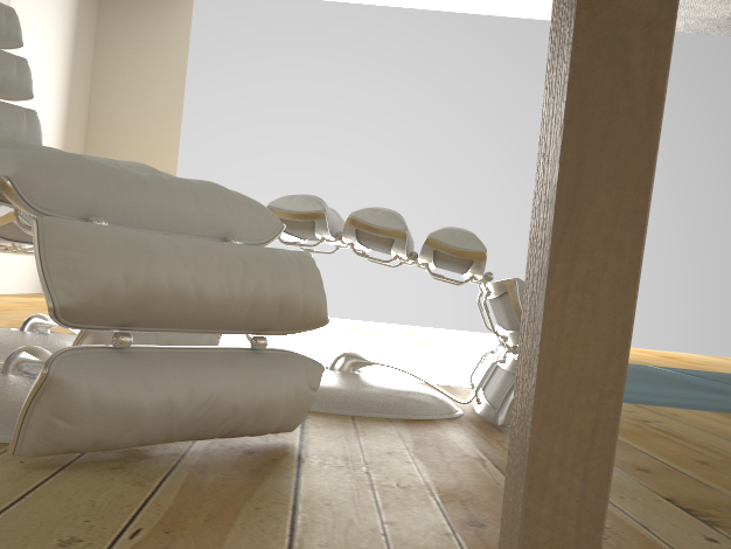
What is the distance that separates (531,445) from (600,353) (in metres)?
0.04

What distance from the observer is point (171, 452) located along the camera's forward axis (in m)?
1.42

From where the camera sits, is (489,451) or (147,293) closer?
(147,293)

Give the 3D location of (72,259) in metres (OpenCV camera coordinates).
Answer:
(-0.34, -0.02, 1.19)

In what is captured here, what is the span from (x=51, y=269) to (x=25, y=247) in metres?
1.29

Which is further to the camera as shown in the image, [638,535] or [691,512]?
[691,512]

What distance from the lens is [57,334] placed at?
98.9 inches

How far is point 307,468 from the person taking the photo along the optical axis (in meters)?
1.41

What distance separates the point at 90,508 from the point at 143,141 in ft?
23.5

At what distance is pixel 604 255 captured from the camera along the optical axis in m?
0.37

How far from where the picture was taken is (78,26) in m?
7.41

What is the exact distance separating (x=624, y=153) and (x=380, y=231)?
5.50ft

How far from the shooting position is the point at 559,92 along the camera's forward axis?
0.37m

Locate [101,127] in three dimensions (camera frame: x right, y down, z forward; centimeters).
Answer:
(-206, -114, 794)

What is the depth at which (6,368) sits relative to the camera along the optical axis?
1585 millimetres

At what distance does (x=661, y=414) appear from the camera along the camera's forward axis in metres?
2.78

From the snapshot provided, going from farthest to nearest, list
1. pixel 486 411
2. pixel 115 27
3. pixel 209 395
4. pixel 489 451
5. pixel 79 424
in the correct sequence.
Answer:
1. pixel 115 27
2. pixel 486 411
3. pixel 489 451
4. pixel 209 395
5. pixel 79 424

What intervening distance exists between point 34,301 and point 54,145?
5.95 feet

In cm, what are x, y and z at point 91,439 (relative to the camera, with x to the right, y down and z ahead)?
(-33, 20, 124)

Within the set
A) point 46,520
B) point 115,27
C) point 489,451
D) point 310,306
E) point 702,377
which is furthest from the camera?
point 115,27

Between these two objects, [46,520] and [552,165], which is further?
[46,520]

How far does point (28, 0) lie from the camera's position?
6.17 meters

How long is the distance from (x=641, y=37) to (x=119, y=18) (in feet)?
26.5
